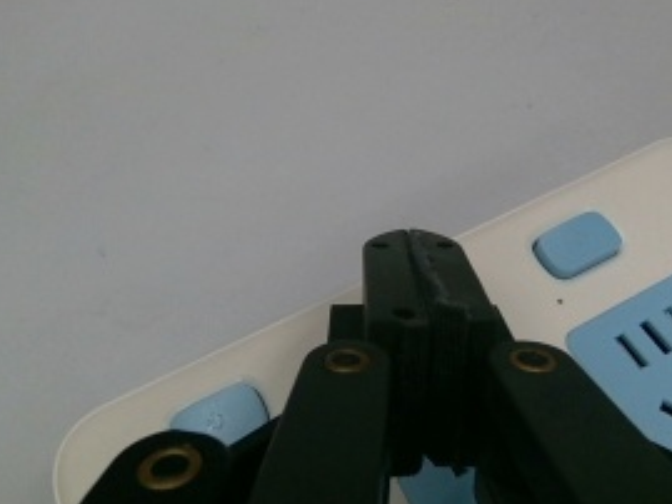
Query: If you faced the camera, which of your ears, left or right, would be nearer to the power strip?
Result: Left.
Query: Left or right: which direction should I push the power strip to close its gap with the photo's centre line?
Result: Left.
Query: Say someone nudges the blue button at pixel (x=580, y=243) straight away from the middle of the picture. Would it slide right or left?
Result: Right.
